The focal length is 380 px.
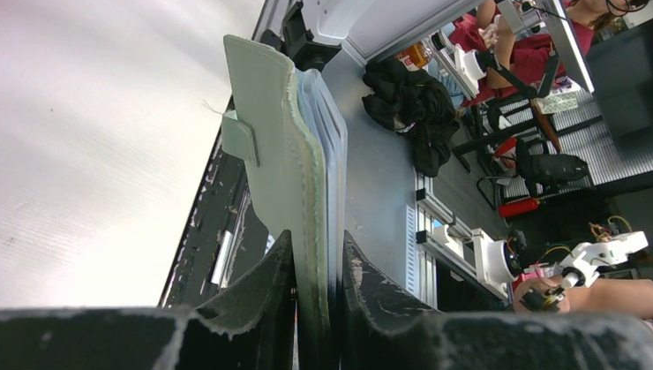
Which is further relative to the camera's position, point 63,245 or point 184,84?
point 184,84

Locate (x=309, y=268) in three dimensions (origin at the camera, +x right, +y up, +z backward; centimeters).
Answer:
(-0.5, -2.2, -10.1)

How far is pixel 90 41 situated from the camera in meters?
0.429

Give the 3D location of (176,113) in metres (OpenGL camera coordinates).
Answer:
(-0.193, 0.092, -0.488)

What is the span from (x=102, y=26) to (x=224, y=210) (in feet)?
0.860

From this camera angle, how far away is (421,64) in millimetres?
958

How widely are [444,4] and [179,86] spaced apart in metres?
0.602

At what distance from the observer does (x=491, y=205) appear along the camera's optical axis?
13.680ft

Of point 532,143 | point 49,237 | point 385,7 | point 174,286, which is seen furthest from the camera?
point 532,143

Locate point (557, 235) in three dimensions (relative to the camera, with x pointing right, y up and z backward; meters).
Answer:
(2.458, -0.537, -4.070)

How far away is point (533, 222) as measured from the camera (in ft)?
13.755

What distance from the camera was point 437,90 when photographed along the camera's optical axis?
0.956 meters

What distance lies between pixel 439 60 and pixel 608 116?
343.1 cm

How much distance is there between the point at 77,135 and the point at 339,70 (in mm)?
563

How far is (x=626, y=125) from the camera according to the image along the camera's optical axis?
3.737m

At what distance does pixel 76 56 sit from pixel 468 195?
3.679m

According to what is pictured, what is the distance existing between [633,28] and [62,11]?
4.965m

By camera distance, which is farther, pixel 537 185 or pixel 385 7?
pixel 537 185

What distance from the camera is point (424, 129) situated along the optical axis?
94.8 cm

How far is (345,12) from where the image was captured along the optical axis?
486mm

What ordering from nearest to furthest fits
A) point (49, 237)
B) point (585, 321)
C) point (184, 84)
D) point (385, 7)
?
point (585, 321)
point (49, 237)
point (184, 84)
point (385, 7)

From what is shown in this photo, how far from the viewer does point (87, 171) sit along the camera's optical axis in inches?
15.13

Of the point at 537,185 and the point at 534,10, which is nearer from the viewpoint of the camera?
the point at 534,10
